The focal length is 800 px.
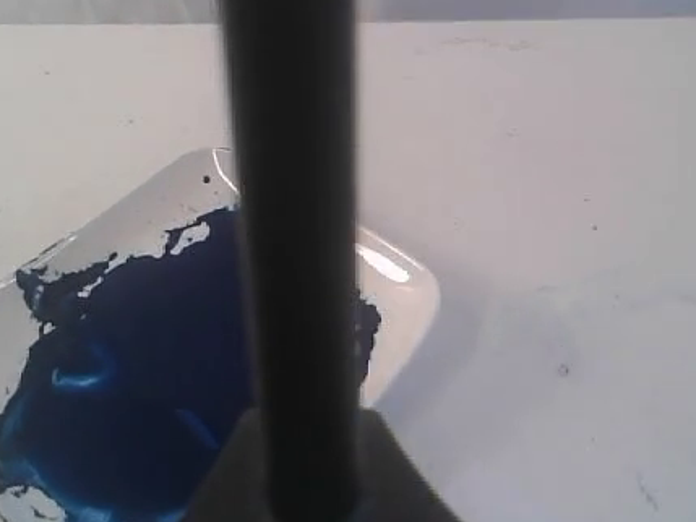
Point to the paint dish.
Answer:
(409, 287)

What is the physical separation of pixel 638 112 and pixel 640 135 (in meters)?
0.024

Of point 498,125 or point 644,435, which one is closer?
point 644,435

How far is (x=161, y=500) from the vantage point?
37.7cm

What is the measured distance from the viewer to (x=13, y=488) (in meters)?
0.390

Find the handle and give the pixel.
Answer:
[291,229]

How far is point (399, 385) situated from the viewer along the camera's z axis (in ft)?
1.340

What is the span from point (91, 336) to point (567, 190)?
29.5 centimetres

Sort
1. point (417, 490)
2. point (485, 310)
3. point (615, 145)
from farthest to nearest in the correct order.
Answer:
1. point (615, 145)
2. point (485, 310)
3. point (417, 490)

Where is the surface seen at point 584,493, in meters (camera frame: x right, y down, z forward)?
(0.102, 0.101, 0.355)

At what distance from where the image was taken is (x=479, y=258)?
46.1 centimetres

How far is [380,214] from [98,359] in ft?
0.625

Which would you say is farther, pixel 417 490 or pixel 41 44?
pixel 41 44

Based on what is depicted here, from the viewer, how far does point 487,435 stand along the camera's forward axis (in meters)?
0.381

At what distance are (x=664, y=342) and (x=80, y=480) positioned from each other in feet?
0.968

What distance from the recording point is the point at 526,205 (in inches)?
19.12

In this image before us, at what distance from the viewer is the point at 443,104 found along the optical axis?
57.2 centimetres

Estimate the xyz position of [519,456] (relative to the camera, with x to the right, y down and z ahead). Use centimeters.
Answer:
(7.8, 8.9, 37.2)

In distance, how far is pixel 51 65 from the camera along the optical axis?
2.325 feet
